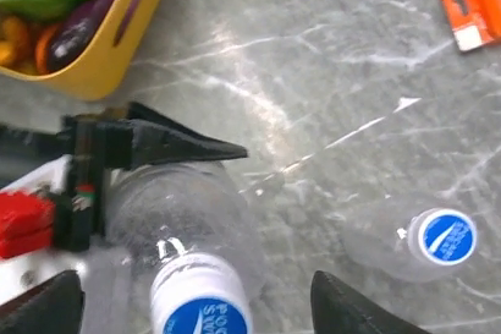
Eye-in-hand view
In the camera image, which side of the yellow basket located at (93, 76) is the hand on: right or left?
Answer:
right
Which way must the bottle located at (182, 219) move to reach the yellow basket located at (93, 76), left or right?
Answer:
left
Toward the cap located at (201, 317): must the yellow basket located at (93, 76) shift left or right in the frame?
Answer:
right
For the yellow basket located at (93, 76) to reach the bottle, which depth direction relative to the camera is needed: farther or closer?
Answer:
closer
As seen in the frame, should the bottle be carried up or down to reach the cap located at (201, 317)?
Answer:
down
To get to the yellow basket located at (93, 76), what vertical direction in the photo does the cap located at (201, 317) need to move in?
Answer:
up
